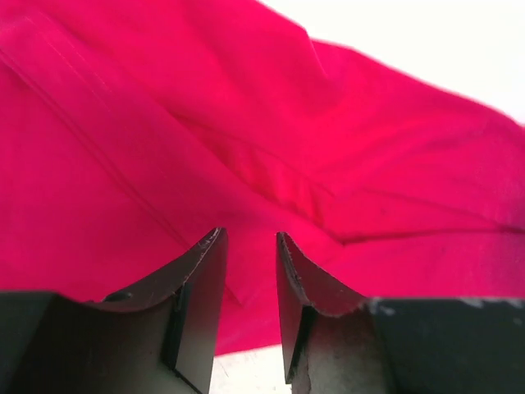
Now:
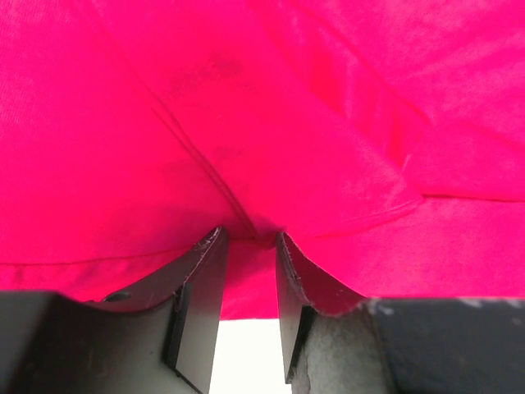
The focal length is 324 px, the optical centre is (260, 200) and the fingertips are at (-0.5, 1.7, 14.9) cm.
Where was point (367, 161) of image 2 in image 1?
[301, 228]
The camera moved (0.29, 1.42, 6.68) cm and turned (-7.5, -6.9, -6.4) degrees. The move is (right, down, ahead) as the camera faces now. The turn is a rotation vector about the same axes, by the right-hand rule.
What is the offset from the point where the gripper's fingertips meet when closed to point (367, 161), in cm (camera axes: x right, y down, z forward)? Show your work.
Same point in image 1: (301, 228)
Lens distortion: small
With the camera's turn undone = (301, 228) rotated by (7.5, 6.9, 6.4) degrees = (340, 192)
Shift in y = 192 - 161 = 31 px
Pixels from centre = 192 - 200 = -8 px
Depth = (focal length * move down - pixels from centre * move ahead) / shift = (324 * 1.42 - (-8) * 6.68) / 31 = (460.08 - (-53.44)) / 31 = 513.52 / 31 = 16.6 cm
Right of the camera = (x - centre x) * depth / focal length = (367 - 260) * 16.6 / 324 = 5.5 cm
Down from the camera = (y - centre y) * depth / focal length = (161 - 200) * 16.6 / 324 = -2.0 cm
Offset = (right, down, depth) - fingertips = (5.5, -2.0, 16.6) - (-0.5, 1.7, 14.9) = (6.0, -3.7, 1.7) cm
Is that point where the fingertips would close? no
